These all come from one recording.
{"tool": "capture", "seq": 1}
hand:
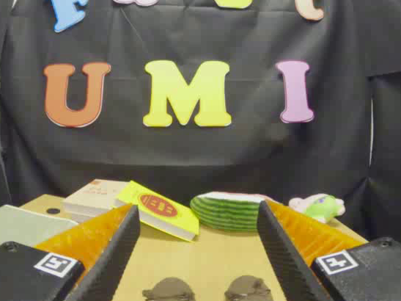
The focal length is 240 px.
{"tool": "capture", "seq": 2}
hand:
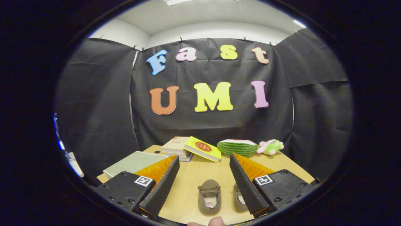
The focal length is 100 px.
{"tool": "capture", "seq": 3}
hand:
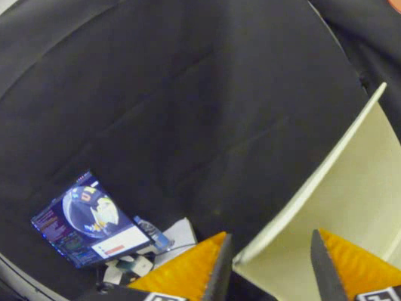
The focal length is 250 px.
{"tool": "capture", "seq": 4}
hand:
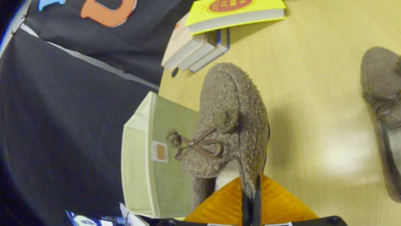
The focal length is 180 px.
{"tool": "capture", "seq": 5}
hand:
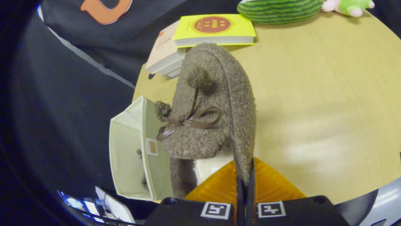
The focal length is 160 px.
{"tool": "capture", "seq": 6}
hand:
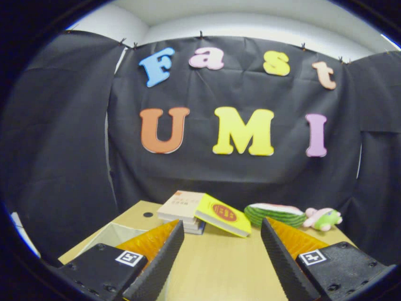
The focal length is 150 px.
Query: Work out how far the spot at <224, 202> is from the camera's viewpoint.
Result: 840mm
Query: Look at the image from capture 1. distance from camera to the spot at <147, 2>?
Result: 831mm
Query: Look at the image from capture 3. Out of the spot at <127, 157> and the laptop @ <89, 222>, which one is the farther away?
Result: The spot at <127, 157>
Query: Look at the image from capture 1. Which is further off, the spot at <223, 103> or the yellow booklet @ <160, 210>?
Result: The spot at <223, 103>
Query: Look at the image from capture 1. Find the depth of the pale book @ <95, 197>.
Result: 661mm
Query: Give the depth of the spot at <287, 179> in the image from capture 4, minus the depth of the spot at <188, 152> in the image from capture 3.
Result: -733mm
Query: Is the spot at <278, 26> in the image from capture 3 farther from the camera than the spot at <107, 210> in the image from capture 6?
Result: No
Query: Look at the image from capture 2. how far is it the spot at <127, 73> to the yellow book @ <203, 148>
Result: 1250mm
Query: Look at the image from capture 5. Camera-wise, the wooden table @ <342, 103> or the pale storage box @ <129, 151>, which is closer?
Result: The wooden table
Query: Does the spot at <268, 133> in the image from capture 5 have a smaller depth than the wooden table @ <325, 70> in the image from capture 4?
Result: No
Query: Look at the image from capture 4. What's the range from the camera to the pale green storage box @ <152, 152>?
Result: 306mm
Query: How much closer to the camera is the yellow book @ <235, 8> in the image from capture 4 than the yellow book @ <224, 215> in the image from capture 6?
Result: 182mm
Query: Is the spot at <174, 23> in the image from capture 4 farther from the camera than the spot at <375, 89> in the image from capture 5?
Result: Yes
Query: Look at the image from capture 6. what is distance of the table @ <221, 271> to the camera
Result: 339mm
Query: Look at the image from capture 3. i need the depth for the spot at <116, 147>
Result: 943mm
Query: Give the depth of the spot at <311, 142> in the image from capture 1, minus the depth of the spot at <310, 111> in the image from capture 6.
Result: 228mm
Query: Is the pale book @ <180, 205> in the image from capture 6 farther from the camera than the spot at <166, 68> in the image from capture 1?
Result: No
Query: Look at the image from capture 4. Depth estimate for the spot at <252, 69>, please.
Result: 399mm
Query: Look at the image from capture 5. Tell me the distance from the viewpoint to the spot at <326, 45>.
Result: 293mm
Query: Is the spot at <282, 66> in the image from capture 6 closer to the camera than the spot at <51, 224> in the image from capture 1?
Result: No
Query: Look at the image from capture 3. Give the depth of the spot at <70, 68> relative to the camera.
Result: 830mm
